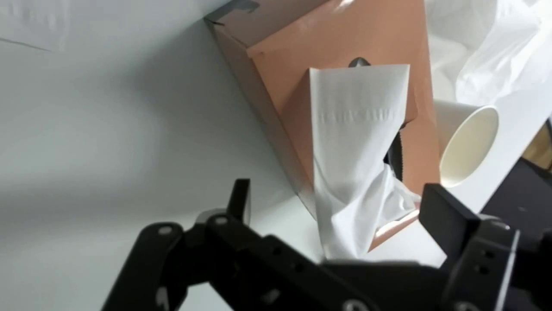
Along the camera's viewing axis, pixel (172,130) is 12 in out.
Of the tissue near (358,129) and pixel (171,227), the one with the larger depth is the tissue near (358,129).
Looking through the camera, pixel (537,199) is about 31 in away.
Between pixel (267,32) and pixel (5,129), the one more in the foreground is pixel (267,32).
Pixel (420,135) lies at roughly 10 in from the camera.
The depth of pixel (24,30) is 9 in.
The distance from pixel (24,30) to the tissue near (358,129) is 9 in.
